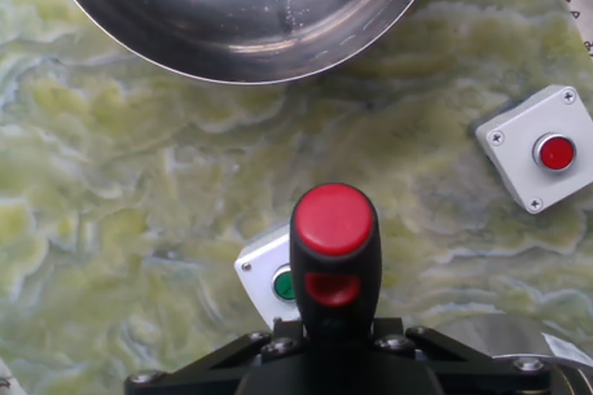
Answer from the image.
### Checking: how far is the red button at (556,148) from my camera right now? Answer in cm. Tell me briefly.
The camera sees the red button at (556,148) at a depth of 42.9 cm.

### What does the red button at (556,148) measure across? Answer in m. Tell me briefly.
The span of the red button at (556,148) from edge to edge is 0.025 m.

